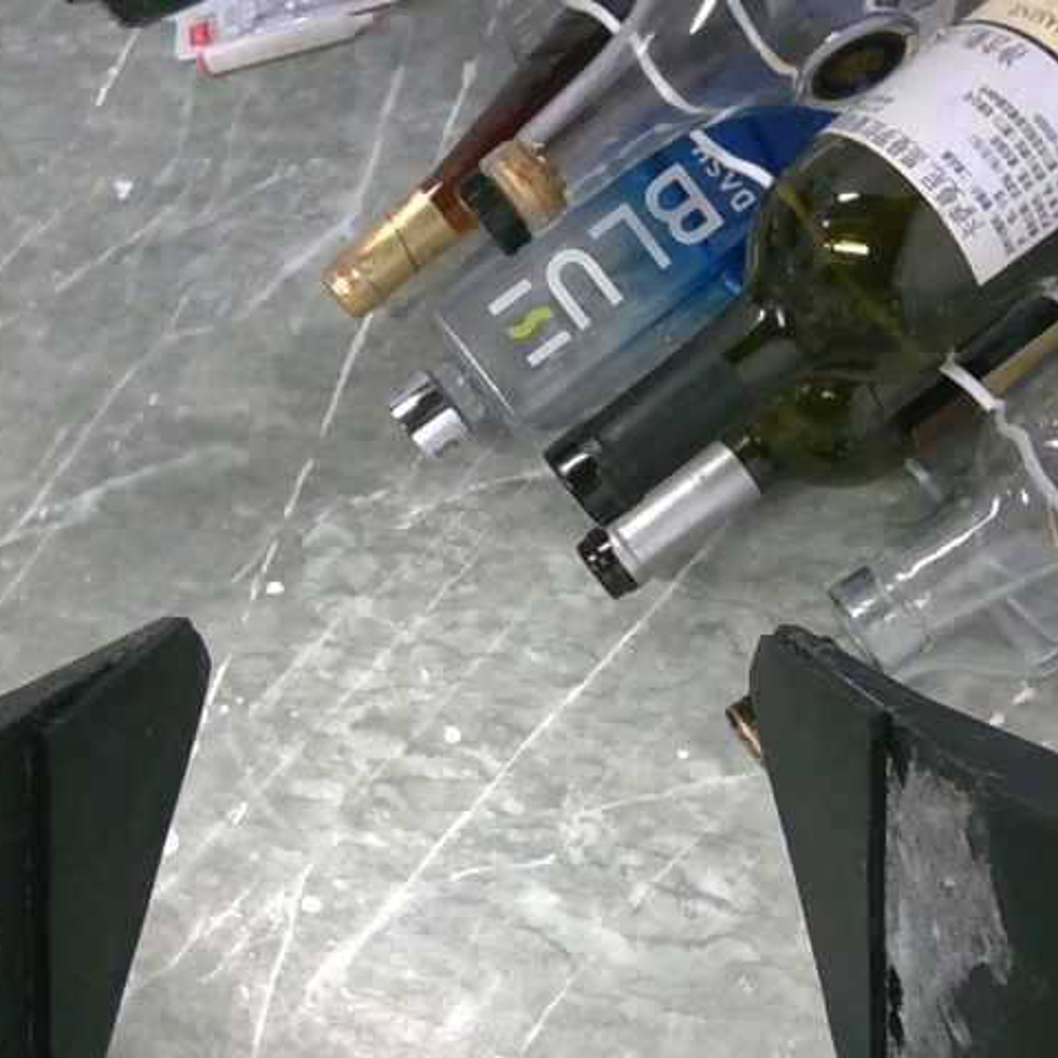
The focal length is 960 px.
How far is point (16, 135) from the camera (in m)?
0.569
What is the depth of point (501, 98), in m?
0.421
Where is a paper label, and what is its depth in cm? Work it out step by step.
Pixel: (986, 122)
Edges: (917, 60), (1051, 232)
Size in pixels = √((1051 − 917)² + (232 − 60)²) = 218 px
Real size ≈ 5.7 cm
Distance = focal length × real size ÷ size in pixels = 960 × 5.7 ÷ 218 = 25.1 cm
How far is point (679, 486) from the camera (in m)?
0.360
